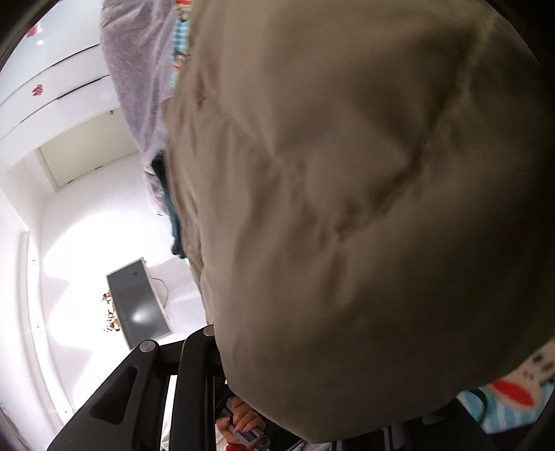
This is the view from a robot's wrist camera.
Of point (117, 144) and point (172, 310), the more remote from the camera is point (117, 144).
The range from the camera to point (150, 169) is 3.2 feet.
Out of point (126, 147) and point (108, 207), closest to the camera is point (108, 207).
Point (153, 222) lies at roughly 6.6 feet from the camera.
By my estimate, point (99, 243) is 5.5 feet from the camera.
